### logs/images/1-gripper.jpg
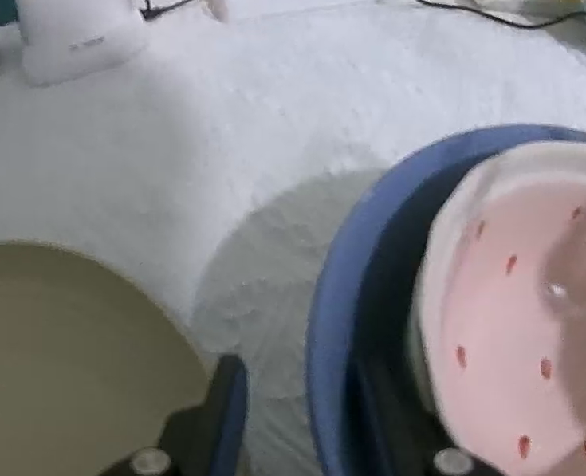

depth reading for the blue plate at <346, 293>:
12 cm
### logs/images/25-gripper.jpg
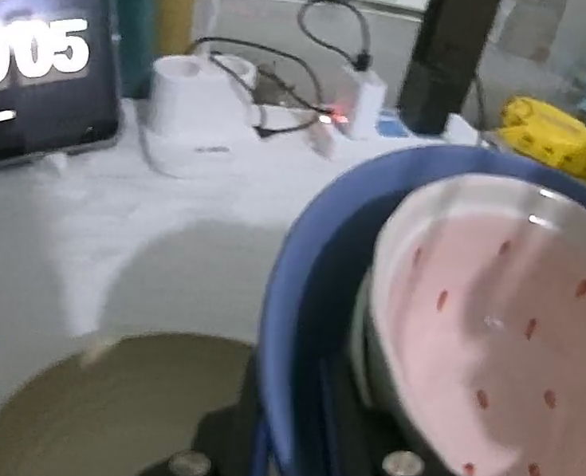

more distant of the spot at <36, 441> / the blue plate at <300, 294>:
the spot at <36, 441>
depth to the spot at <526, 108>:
50 cm
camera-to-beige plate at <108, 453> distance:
20 cm
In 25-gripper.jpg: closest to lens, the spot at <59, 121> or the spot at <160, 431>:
the spot at <160, 431>
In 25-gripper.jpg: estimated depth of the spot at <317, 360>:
12 cm
